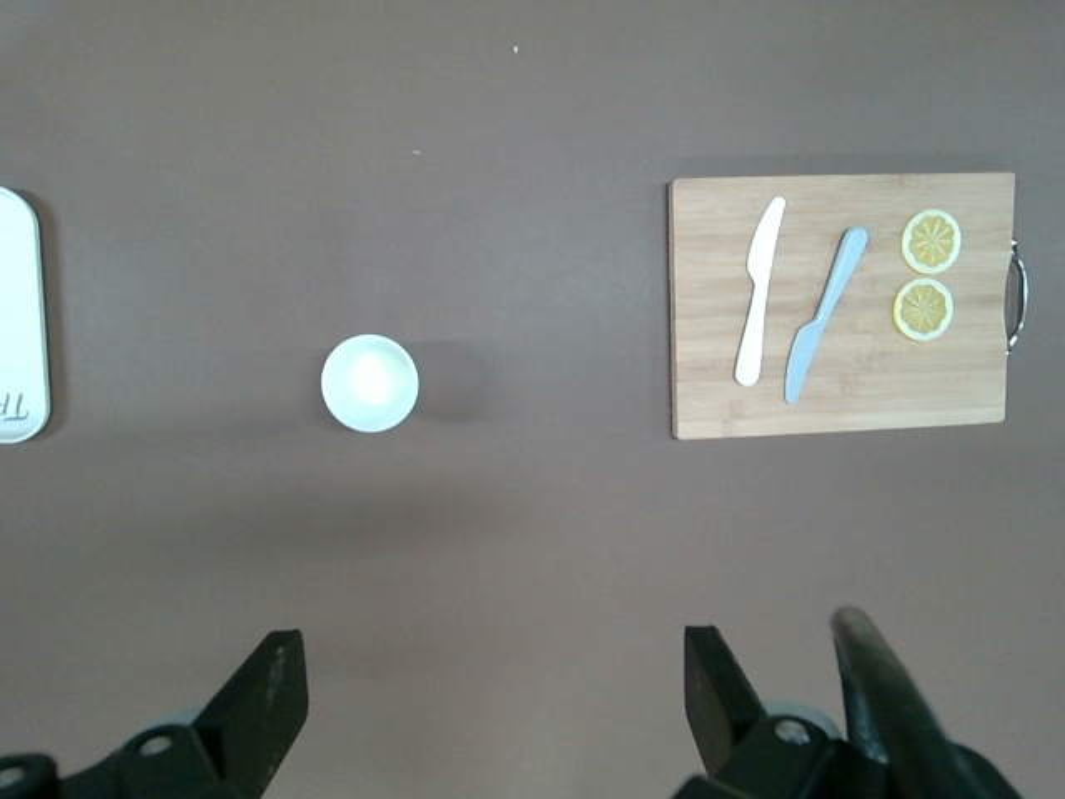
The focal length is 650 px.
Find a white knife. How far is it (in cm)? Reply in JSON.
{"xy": [762, 245], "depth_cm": 58.6}
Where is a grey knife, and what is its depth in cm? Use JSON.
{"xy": [852, 245], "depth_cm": 59.1}
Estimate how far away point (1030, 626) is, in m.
0.666
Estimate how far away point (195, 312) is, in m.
0.571
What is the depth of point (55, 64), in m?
0.540
